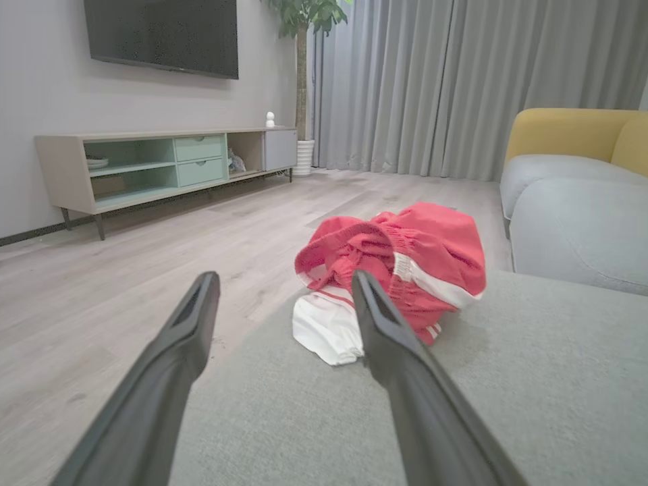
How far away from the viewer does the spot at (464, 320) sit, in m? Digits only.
0.35

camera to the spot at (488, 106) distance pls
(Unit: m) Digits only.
3.38

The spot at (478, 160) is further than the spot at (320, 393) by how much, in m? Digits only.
3.28

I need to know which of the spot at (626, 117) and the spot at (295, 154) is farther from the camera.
spot at (295, 154)

